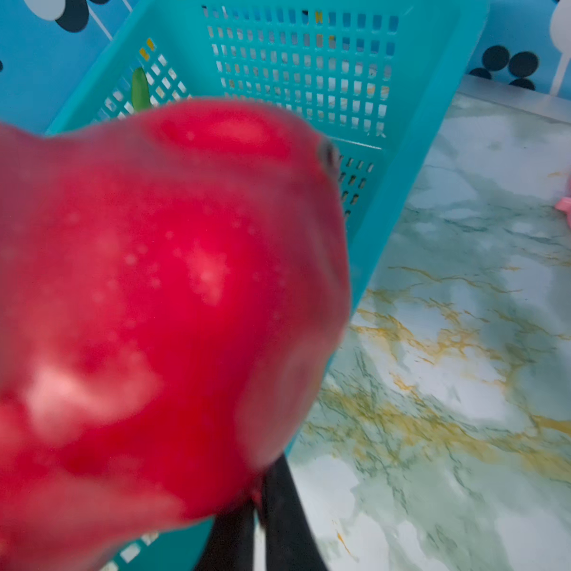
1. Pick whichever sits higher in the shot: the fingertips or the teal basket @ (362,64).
the teal basket @ (362,64)
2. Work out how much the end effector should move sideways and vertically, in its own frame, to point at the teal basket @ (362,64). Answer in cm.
right: 8.3, then up: 11.6
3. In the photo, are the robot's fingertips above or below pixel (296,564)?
above
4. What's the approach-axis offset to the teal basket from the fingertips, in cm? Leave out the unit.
22.2
